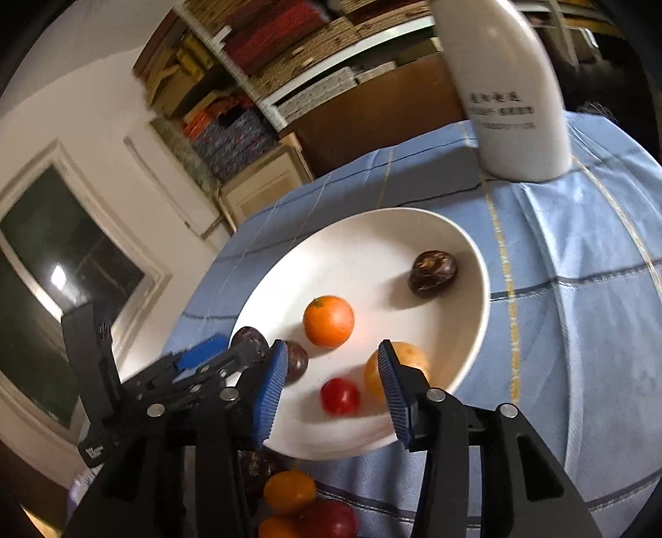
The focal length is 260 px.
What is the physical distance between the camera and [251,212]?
4.473 ft

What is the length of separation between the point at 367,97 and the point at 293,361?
1058mm

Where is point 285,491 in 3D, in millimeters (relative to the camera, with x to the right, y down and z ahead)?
(-31, 138, 125)

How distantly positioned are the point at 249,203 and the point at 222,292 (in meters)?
1.023

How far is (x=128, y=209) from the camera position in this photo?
3.247 feet

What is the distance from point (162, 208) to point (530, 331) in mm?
1560

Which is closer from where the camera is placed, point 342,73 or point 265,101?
point 342,73

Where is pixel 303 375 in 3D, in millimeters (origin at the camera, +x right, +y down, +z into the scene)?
(-26, 84, 216)

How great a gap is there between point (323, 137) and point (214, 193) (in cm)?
78.8

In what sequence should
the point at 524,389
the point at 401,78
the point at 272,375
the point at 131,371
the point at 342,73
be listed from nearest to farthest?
the point at 272,375 → the point at 524,389 → the point at 401,78 → the point at 342,73 → the point at 131,371

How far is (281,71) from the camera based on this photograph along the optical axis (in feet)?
2.651

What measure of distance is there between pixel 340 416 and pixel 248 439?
0.410 feet

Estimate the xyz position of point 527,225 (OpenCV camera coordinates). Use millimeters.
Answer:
(185, -54, 186)

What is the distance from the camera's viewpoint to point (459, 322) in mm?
161

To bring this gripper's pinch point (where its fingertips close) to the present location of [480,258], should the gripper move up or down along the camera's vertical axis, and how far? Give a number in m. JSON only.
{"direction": "up", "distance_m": 0.054}

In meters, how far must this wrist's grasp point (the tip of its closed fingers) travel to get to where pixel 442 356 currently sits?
0.079

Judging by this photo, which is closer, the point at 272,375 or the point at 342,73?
the point at 272,375

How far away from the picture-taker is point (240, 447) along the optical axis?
0.205ft

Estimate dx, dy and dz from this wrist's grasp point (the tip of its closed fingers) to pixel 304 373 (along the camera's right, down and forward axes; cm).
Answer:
(-2.6, 4.4, 8.5)

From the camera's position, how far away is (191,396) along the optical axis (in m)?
0.124

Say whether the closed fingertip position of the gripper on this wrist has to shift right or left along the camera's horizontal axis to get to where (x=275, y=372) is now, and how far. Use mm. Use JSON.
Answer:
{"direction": "left", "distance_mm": 24}

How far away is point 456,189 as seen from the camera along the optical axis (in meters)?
0.284

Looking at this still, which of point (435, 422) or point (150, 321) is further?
point (150, 321)

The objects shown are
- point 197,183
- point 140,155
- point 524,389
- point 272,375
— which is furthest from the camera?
point 197,183

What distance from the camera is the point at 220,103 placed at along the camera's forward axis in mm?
1189

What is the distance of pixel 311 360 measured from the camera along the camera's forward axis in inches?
8.84

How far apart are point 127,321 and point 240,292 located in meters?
1.143
